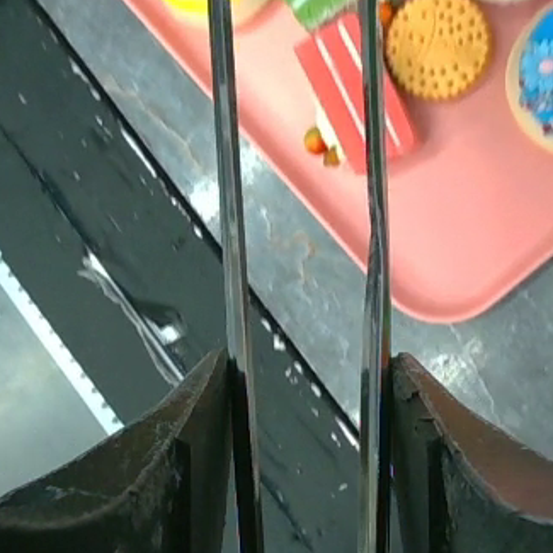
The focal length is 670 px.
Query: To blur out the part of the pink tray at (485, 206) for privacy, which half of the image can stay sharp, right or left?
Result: Left
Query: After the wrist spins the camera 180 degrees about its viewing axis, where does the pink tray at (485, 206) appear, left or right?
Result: Left
